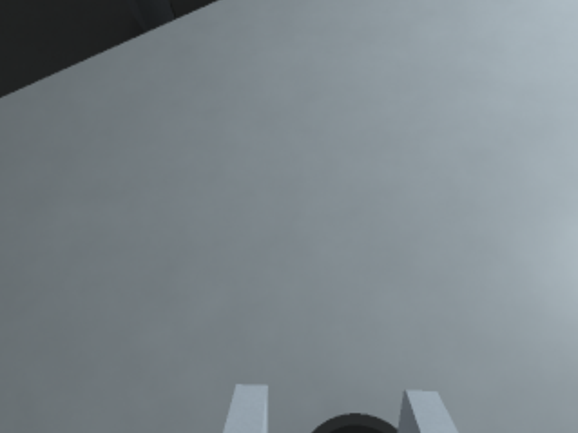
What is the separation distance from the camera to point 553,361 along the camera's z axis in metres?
0.379

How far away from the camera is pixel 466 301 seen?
0.420 m

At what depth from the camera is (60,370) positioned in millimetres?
433

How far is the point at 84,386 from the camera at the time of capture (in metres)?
0.420

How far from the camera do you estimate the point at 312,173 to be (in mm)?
537

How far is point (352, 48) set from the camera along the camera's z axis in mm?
661

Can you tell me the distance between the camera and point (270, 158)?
560 mm

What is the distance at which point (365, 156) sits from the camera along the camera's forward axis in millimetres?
541
